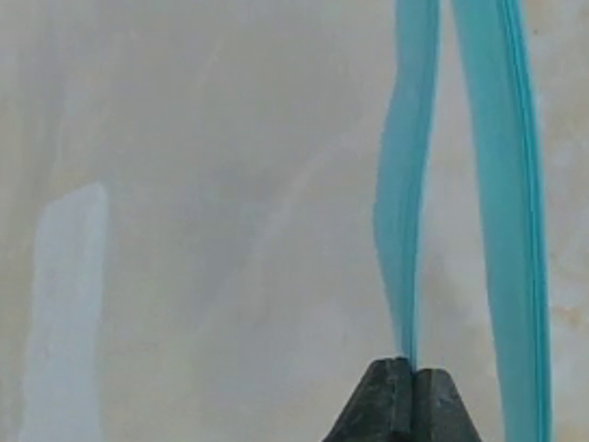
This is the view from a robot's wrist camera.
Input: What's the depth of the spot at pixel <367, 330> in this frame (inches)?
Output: 14.6 inches
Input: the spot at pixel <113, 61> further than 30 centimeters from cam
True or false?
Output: True
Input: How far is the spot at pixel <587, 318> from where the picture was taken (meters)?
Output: 0.384 meters
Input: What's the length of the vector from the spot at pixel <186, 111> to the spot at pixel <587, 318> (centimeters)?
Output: 18.6 centimeters
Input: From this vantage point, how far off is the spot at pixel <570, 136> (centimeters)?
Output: 39.7 centimeters
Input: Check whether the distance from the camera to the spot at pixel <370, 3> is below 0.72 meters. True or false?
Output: True
